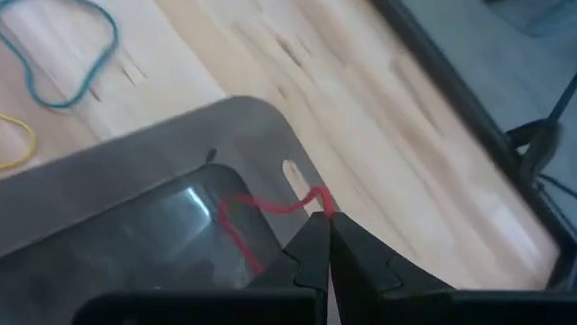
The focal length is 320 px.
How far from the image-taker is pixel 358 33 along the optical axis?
0.354 m

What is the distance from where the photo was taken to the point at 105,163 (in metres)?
0.153

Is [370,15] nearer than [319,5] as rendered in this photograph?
No

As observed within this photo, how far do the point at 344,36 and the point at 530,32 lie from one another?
2.904 m

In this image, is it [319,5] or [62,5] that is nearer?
[62,5]

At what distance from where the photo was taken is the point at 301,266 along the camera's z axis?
0.067m

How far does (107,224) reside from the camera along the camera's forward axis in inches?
7.95

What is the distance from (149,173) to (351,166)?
0.171 meters

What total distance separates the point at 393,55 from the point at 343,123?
0.403 ft

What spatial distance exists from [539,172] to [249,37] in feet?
1.146

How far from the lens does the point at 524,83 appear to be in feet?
7.101

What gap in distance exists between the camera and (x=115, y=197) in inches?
7.83

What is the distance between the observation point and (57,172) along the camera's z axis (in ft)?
0.448

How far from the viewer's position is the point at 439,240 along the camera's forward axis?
305mm

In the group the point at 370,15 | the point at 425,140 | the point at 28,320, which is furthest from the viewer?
the point at 370,15

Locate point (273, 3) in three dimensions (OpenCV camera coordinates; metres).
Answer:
(-0.015, -0.157, 0.320)

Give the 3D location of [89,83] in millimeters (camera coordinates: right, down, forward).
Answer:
(-139, -55, 229)

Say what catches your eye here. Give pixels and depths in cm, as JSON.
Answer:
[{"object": "bin", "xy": [178, 237], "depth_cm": 21.6}]
